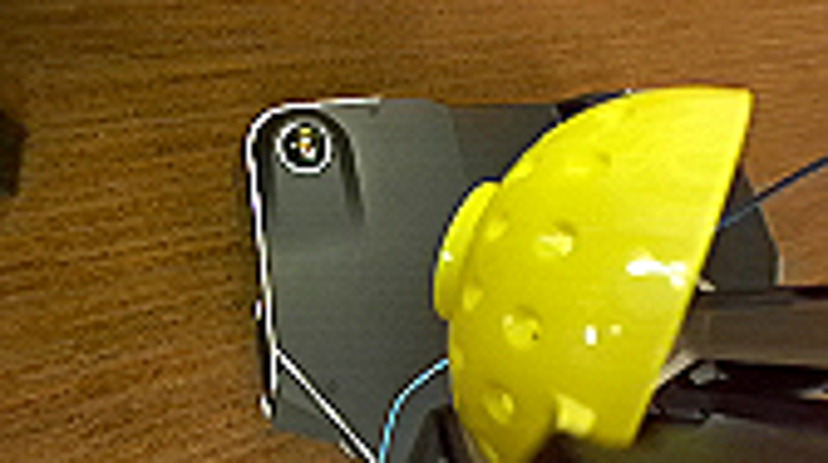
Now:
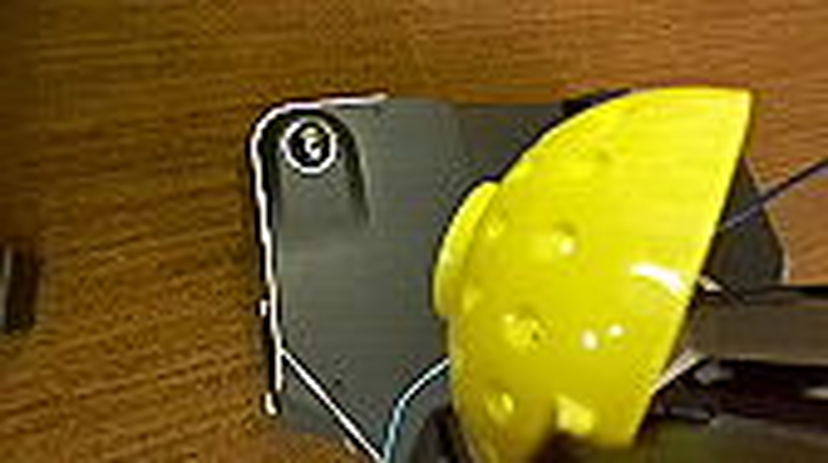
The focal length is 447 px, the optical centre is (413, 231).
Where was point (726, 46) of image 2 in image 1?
[722, 48]
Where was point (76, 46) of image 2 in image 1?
[65, 43]
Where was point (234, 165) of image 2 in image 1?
[226, 164]
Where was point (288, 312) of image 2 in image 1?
[283, 315]
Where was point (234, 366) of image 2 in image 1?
[227, 367]
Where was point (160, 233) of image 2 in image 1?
[151, 234]
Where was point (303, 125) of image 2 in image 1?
[298, 125]
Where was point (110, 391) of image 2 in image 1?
[100, 394]
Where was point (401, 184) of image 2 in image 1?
[396, 185]
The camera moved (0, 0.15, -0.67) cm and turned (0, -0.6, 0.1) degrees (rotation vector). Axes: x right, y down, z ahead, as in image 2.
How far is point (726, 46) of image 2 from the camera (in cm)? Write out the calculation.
Match in image 1: (722, 48)
Lens distortion: small
Corrected for the turn = (722, 48) rotated by (0, 0.6, -0.1) degrees = (729, 46)
Parallax in x = 729 - 726 = 3 px, too small to triangulate
Estimated depth ~ 105.8 cm
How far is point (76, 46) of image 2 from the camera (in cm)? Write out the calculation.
Match in image 1: (65, 43)
Lens distortion: small
Corrected for the turn = (65, 43) rotated by (0, 0.6, -0.1) degrees = (72, 45)
Parallax in x = 72 - 76 = -4 px, too small to triangulate
Estimated depth ~ 68.0 cm
